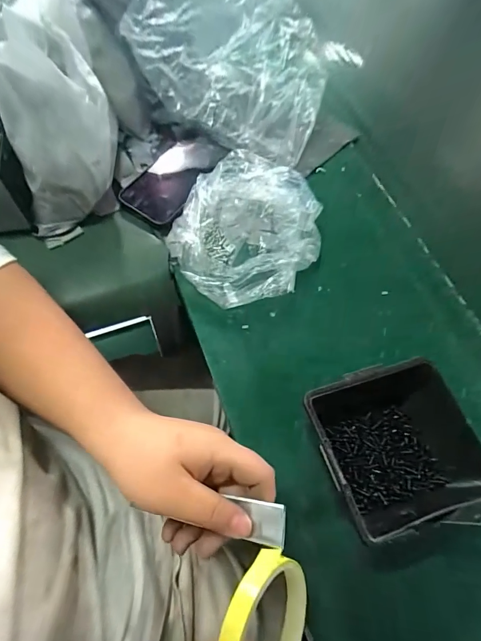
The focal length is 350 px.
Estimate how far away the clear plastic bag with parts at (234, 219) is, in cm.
38.2
